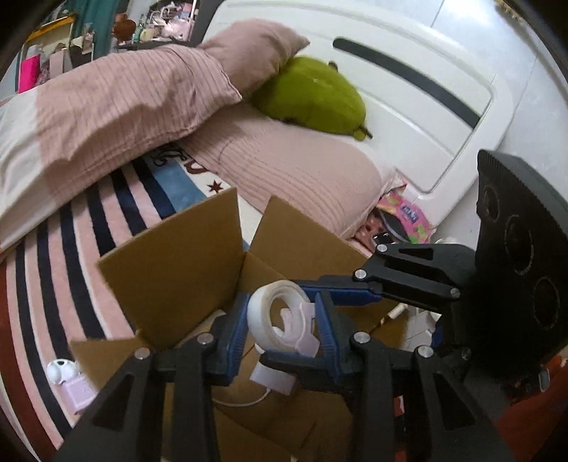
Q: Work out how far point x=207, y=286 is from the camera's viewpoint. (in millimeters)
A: 197mm
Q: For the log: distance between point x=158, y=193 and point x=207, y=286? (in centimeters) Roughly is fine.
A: 28cm
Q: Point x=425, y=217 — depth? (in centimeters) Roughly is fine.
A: 55cm
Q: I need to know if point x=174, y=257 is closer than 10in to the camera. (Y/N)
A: Y
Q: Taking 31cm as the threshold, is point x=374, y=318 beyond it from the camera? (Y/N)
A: N
